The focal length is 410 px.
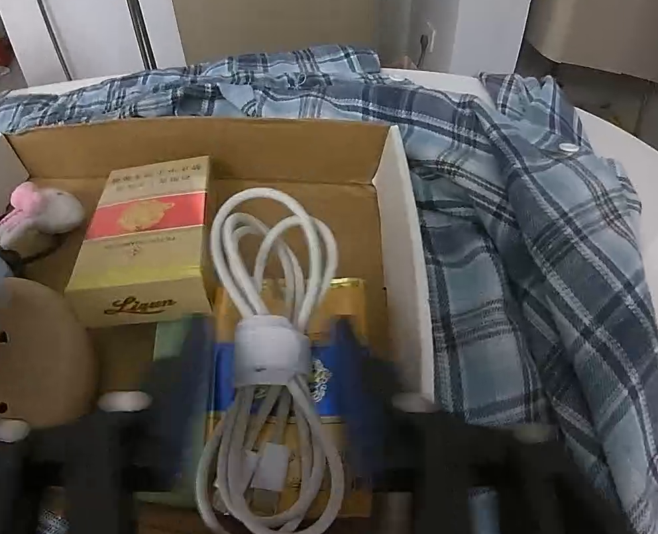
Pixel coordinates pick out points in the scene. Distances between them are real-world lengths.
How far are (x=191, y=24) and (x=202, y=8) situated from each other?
0.054m

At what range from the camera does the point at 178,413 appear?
79mm

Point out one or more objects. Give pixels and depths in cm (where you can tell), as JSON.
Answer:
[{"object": "box", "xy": [393, 177], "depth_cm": 17.8}, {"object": "yellow carton", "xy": [144, 243], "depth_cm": 14.8}, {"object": "gold-and-blue packet", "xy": [333, 375]}, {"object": "plaid shirt", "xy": [532, 229], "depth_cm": 16.1}, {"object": "white cable", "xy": [274, 355]}, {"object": "pink plush", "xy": [38, 210], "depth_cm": 16.4}]

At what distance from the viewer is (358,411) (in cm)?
8.5

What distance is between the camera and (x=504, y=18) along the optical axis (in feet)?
3.146

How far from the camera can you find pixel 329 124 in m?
0.191

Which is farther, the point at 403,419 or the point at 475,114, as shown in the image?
the point at 475,114

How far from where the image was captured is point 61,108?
24.9cm

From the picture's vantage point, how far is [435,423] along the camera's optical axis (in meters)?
0.077

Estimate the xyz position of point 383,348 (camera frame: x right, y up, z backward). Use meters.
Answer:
(0.022, -0.033, -0.163)

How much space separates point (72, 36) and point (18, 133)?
157.0cm

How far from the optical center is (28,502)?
1.92 inches

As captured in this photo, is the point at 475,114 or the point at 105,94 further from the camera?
the point at 105,94

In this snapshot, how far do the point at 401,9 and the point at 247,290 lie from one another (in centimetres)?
159.9

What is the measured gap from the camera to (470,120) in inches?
8.26

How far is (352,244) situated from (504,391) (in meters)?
0.098

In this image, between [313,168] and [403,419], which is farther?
[313,168]

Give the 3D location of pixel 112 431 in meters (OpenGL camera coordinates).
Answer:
(-0.041, -0.034, -0.068)
